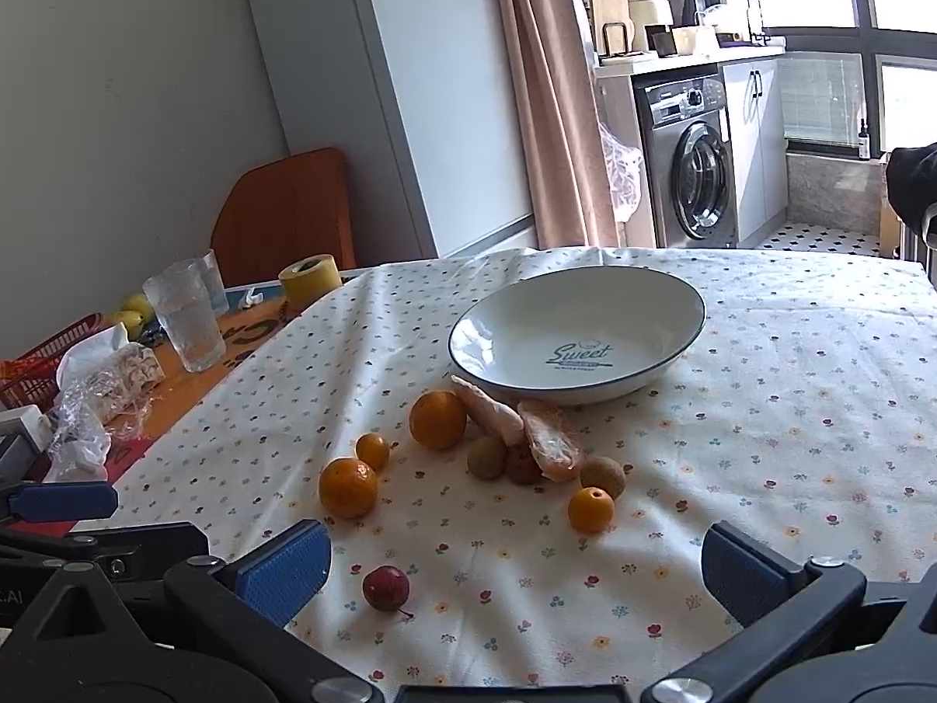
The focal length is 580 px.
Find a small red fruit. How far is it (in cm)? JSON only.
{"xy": [386, 589], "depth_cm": 28.9}
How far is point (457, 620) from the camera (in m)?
0.287
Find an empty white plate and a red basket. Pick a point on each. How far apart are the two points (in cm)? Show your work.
Empty white plate: pixel (579, 332), depth ≈ 50.8 cm
Red basket: pixel (46, 351), depth ≈ 71.1 cm
Difference in the image plane ≈ 81.2 cm
Depth difference = 71.1 - 50.8 = 20.3 cm
Total distance = √(difference in the image plane² + depth difference²) = √(81.2² + 20.3²) = 83.7 cm
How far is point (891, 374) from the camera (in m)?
0.373
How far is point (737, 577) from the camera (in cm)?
11.0
